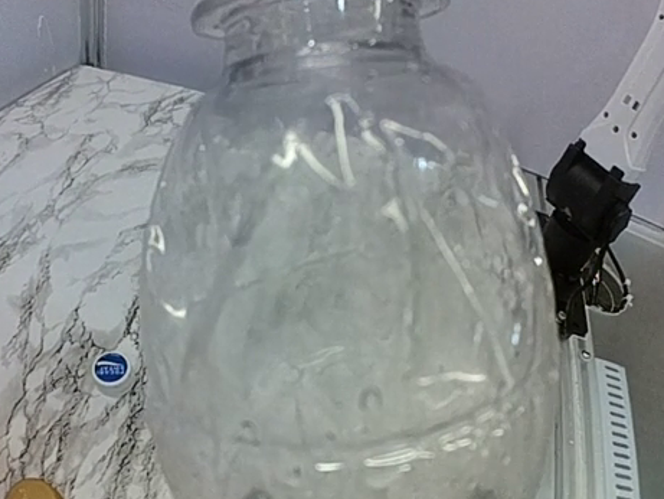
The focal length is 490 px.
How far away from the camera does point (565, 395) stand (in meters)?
0.381

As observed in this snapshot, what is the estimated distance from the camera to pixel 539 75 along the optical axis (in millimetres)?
588

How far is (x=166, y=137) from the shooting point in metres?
0.566

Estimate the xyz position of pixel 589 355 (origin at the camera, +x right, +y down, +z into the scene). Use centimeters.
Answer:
(25.1, 10.3, 42.2)

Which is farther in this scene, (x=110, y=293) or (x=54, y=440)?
(x=110, y=293)

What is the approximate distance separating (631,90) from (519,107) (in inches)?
10.54

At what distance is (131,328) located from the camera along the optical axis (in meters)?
0.359

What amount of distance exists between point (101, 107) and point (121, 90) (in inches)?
2.26

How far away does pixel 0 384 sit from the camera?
296 mm

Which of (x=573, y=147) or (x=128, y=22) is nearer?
(x=573, y=147)

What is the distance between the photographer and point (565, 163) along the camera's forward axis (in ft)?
1.390

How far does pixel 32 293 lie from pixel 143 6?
529mm

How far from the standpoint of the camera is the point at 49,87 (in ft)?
2.056

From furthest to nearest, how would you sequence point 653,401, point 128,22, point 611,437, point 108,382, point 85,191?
point 128,22, point 85,191, point 653,401, point 611,437, point 108,382

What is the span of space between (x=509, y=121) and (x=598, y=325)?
12.69 inches

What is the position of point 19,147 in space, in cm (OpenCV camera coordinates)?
(-38.5, -12.5, 50.8)

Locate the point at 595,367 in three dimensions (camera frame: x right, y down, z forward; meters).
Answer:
(0.253, 0.113, 0.412)

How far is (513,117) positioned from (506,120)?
0.44 inches

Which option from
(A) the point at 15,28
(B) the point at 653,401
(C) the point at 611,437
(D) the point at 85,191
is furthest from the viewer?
(A) the point at 15,28

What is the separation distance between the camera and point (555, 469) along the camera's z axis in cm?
32.6

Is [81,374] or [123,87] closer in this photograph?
[81,374]

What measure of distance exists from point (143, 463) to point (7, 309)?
0.600 ft

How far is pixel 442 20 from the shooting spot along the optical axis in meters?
0.583
